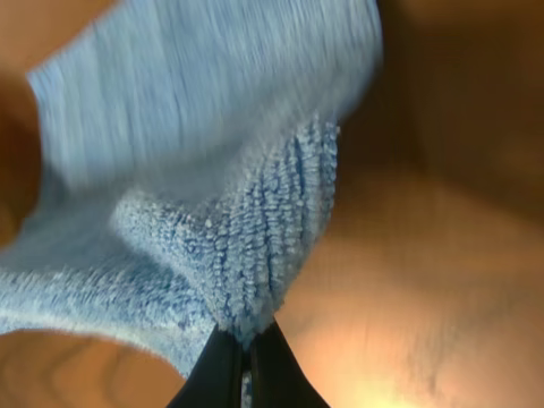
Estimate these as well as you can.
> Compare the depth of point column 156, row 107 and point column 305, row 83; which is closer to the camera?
Point column 305, row 83
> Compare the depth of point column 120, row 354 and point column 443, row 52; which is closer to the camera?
Point column 443, row 52
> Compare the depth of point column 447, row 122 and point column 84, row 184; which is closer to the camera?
Point column 447, row 122
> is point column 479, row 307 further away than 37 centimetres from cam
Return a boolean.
False
